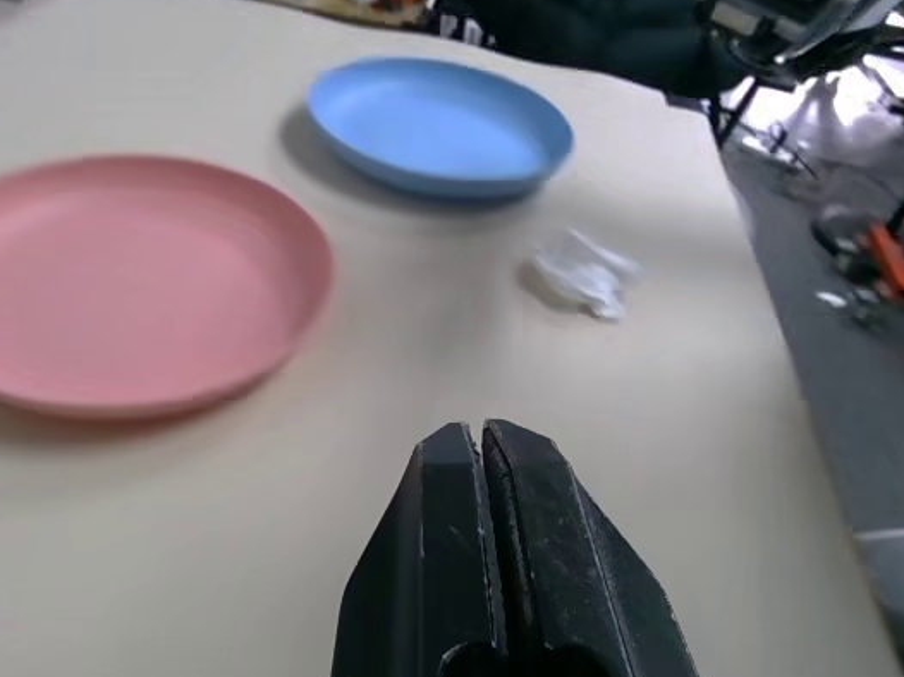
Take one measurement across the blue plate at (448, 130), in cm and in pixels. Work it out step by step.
Physical size ~ 18.5 cm
Edge pixels: (310, 103), (566, 154)
Size in pixels = sqrt((566 - 310)**2 + (154 - 103)**2) = 261 px
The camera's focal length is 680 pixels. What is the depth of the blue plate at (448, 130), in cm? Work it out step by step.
Distance = focal length * physical size / size in pixels = 680 * 18.5 / 261 = 48.2 cm
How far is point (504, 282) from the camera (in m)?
0.381
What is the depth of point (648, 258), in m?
0.421
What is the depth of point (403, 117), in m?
0.501
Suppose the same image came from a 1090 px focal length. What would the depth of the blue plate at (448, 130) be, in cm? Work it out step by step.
Distance = focal length * physical size / size in pixels = 1090 * 18.5 / 261 = 77.3 cm
